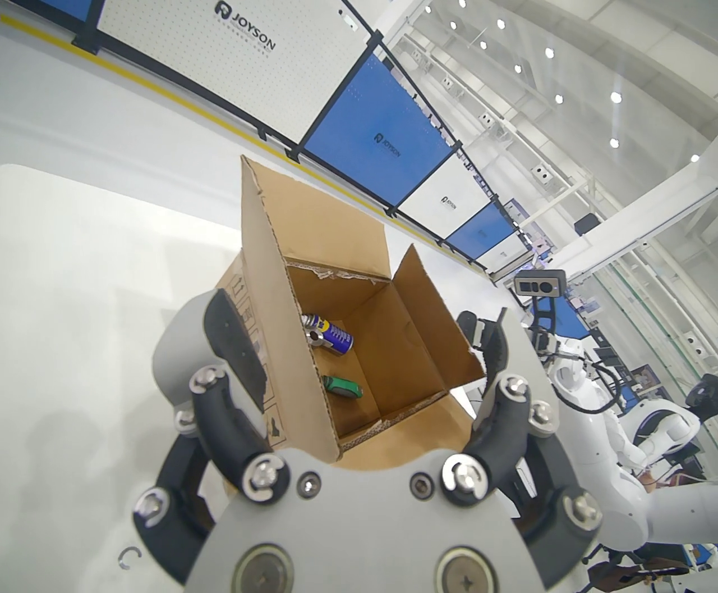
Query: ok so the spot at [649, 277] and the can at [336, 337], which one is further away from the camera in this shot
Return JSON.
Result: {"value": "spot at [649, 277]"}
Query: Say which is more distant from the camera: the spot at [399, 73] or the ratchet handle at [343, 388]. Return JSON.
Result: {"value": "spot at [399, 73]"}
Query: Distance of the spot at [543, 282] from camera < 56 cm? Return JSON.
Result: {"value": true}
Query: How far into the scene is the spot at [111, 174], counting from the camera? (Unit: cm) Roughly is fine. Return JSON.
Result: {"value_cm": 111}
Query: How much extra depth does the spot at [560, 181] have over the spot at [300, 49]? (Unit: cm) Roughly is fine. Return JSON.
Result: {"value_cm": 365}
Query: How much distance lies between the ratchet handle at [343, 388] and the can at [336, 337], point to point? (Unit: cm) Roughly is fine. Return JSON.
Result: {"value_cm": 9}
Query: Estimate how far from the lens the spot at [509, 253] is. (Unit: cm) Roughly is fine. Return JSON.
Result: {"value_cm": 546}
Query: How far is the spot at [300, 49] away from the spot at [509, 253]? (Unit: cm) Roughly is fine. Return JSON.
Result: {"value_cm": 510}
